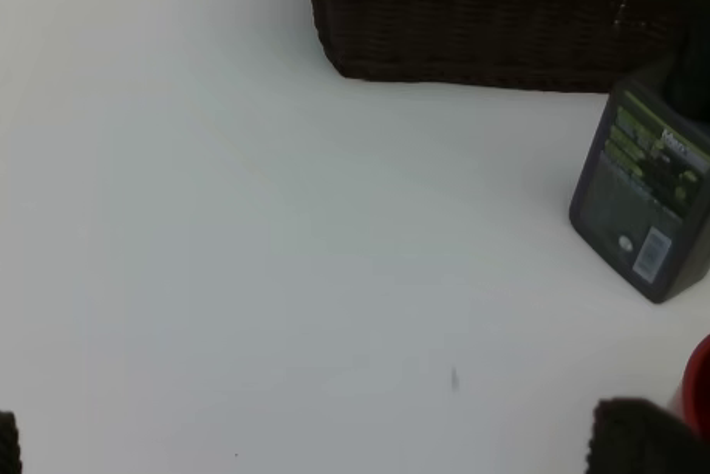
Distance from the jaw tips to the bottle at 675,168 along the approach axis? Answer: 27.1 cm
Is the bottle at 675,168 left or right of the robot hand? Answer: right
